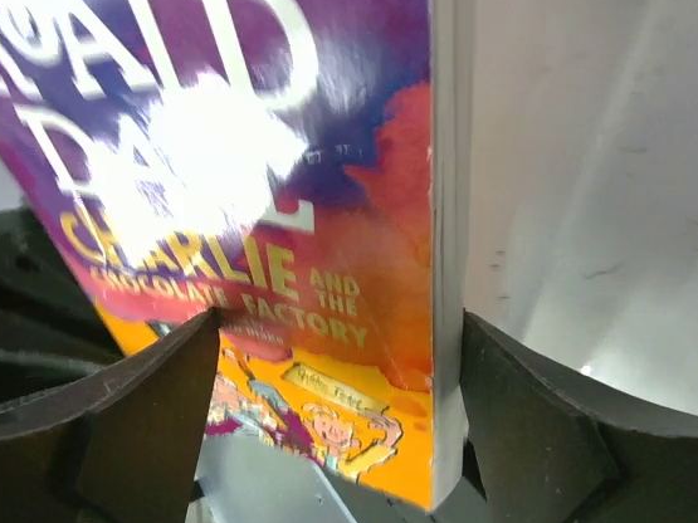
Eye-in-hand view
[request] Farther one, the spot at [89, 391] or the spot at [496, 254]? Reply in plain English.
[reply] The spot at [496, 254] is further.
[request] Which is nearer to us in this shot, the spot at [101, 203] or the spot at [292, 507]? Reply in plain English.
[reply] The spot at [101, 203].
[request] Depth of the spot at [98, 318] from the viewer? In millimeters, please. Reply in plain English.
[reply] Its depth is about 197 mm.
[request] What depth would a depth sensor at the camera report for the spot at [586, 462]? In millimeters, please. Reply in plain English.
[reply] It's roughly 71 mm from the lens.
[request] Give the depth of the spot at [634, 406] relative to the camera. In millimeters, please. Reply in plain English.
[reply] Estimated at 79 mm.
